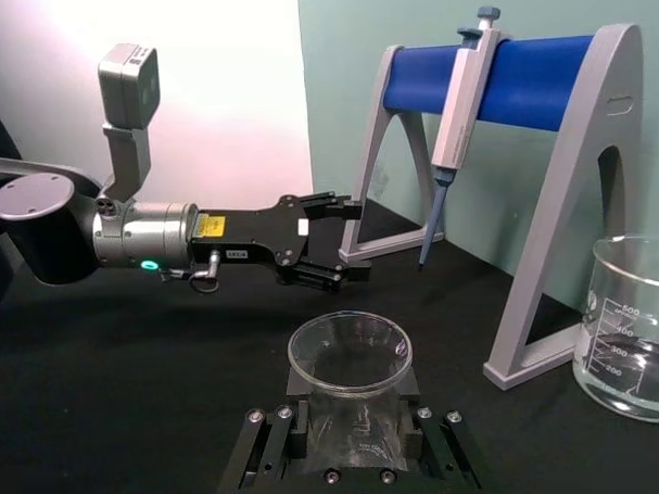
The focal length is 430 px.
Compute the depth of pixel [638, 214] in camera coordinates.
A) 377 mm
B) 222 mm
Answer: A
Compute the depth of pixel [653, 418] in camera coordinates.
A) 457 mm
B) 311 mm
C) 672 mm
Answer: B
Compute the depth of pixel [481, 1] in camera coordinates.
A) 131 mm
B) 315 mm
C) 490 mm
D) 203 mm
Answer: C
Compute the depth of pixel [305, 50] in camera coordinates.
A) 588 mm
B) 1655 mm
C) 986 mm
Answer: C
